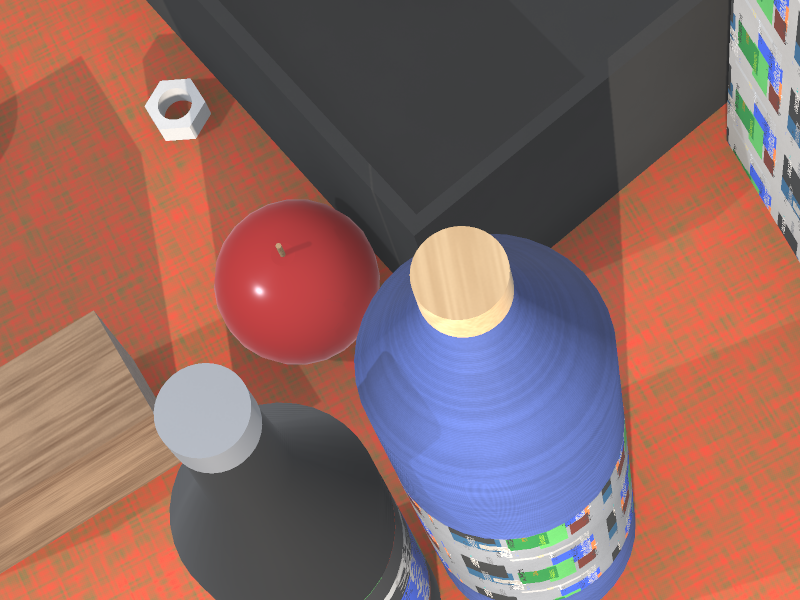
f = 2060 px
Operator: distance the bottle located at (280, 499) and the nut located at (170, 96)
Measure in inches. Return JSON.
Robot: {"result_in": 14.3}
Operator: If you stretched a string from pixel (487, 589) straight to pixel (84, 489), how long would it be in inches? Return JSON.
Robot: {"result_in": 7.4}
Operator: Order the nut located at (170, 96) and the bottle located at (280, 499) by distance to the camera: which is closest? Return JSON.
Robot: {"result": "bottle"}
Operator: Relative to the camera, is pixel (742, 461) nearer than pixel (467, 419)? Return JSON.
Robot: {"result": false}
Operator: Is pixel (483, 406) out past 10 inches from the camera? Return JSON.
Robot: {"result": true}
